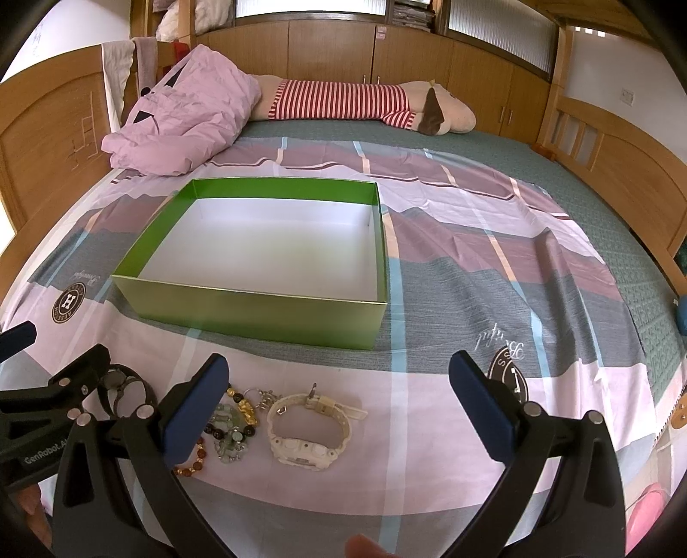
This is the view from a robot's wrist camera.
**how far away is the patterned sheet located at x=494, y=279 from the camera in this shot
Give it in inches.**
12.1 inches

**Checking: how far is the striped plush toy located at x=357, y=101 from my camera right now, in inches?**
33.1 inches

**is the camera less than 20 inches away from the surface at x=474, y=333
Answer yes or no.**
Yes

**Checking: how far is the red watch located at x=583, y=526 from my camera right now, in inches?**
I can't find the red watch in this picture.

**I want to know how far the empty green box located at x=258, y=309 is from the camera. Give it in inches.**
8.3 inches

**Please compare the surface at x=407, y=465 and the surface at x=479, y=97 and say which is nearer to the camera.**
The surface at x=407, y=465

